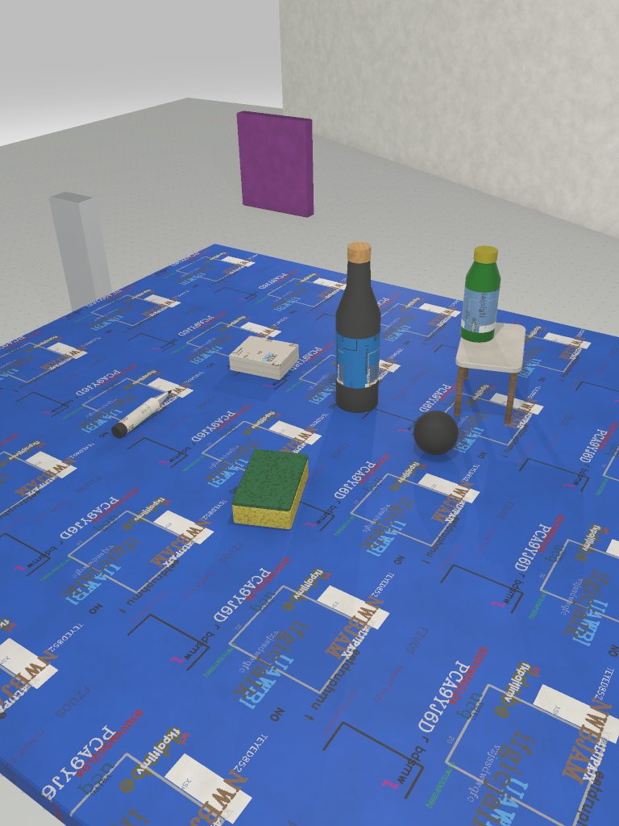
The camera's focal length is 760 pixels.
Input: For this image, determine the depth of the ball @ column 435, row 432. I need it in millimetres. Roughly is fine.
Output: 936mm
Input: Find the depth of the surface at column 507, row 415. I need it in millimetres. Roughly is fine.
Output: 1023mm
Input: In this image, which is closer: the surface at column 463, row 314 or the sponge @ column 271, row 489?
Output: The sponge @ column 271, row 489
Input: So how far is the ball @ column 435, row 432 from the surface at column 475, row 499? I need it in millimetres. Roughly is fine.
Output: 97mm
Input: For the bottle @ column 481, row 296 and the surface at column 29, row 572, which is farther from the camera?
Output: The bottle @ column 481, row 296
